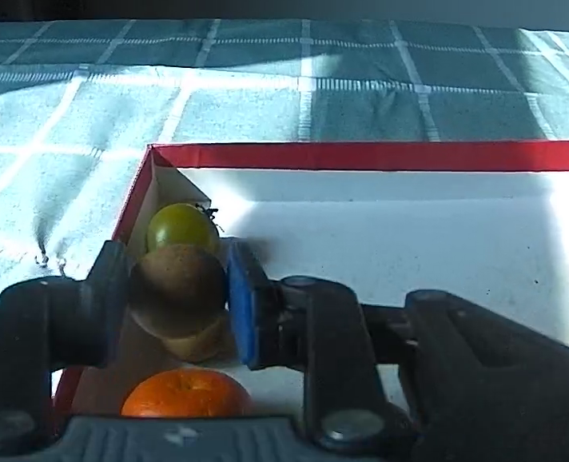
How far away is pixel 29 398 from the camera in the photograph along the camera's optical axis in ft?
0.23

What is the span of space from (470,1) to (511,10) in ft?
0.28

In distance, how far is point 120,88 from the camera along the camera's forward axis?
1.430 ft

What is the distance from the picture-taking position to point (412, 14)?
42.50 inches

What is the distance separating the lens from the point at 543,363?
0.259ft

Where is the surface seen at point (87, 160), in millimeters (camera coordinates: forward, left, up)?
(355, 122, 42)

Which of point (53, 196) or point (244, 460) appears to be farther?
point (53, 196)

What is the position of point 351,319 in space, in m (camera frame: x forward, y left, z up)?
(0.098, -0.011, -0.015)

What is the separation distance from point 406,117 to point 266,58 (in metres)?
0.14

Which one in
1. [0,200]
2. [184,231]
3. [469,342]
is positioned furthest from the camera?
[0,200]

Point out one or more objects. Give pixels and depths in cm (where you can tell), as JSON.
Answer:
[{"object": "round brown fruit", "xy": [177, 288]}, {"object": "red tray", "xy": [395, 154], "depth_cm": 32.0}, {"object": "orange", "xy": [187, 393], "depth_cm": 18.8}, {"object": "green fruit", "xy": [182, 228], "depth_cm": 26.4}]

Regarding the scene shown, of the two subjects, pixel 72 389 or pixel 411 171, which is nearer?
pixel 72 389

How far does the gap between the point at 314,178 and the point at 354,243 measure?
0.05 meters

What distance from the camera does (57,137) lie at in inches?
14.76

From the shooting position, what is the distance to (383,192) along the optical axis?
326 mm

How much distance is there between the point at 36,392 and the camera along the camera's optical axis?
71mm

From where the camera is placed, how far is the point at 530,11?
1007mm

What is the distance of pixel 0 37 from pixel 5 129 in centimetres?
21.6
